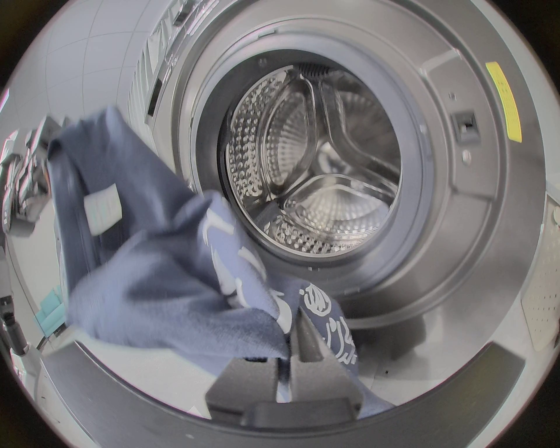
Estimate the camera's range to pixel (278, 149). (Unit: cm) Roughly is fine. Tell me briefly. Maybe 48cm.
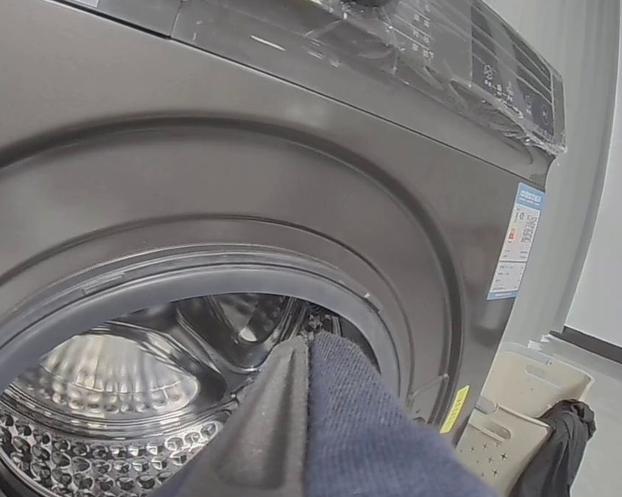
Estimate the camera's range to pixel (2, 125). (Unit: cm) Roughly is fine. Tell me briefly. Maybe 12cm.
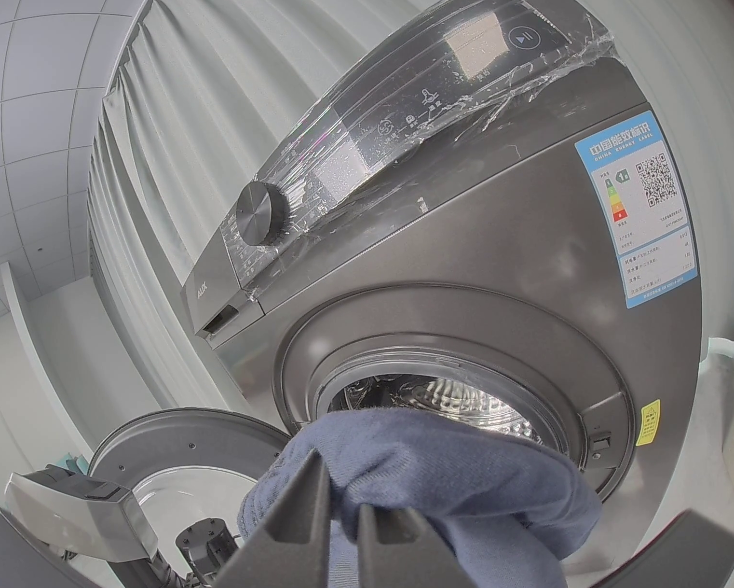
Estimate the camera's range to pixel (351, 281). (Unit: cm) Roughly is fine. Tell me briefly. Maybe 21cm.
